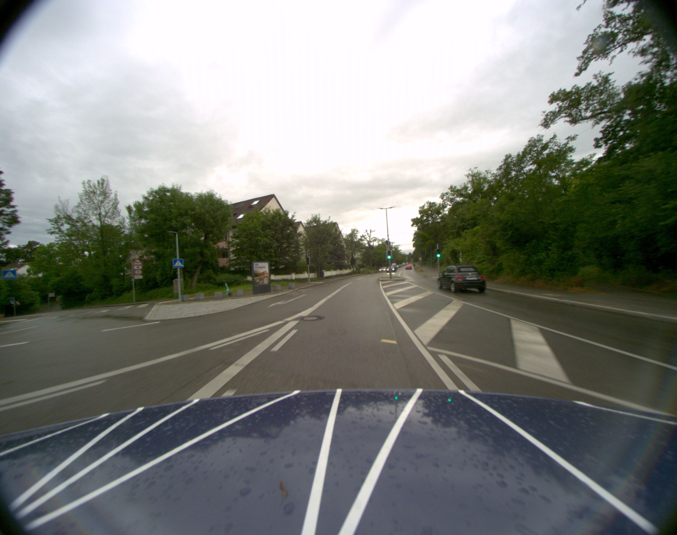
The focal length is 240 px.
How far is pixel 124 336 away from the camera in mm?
7293

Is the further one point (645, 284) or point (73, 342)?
point (645, 284)

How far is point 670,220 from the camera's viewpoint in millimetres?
9613

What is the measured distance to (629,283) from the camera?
1278cm

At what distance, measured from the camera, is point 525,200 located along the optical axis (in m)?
14.1

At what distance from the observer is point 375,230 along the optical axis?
2444 inches

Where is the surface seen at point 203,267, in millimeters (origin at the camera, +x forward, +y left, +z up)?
(27433, 15769, 284)

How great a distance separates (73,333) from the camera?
8.39 m

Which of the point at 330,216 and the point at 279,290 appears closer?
the point at 279,290

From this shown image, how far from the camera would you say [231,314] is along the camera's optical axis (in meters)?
10.2

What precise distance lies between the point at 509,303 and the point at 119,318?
713 inches

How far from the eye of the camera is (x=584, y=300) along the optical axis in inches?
365

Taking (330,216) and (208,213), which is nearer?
(208,213)

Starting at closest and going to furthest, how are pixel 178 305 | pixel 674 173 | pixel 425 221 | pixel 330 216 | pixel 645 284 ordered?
pixel 674 173 < pixel 645 284 < pixel 178 305 < pixel 330 216 < pixel 425 221

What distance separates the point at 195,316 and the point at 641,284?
21173 mm

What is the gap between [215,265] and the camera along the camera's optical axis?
28568 mm

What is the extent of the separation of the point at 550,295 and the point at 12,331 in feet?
76.9

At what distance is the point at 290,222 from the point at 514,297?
950 inches

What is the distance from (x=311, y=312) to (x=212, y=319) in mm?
3778

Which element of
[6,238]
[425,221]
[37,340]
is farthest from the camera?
[425,221]

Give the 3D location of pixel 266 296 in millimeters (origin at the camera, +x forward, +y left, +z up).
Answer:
(17142, 5261, -1890)

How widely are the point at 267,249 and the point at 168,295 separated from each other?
37.3 ft

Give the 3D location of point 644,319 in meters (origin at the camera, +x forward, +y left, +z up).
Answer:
(6.21, -7.96, -1.28)
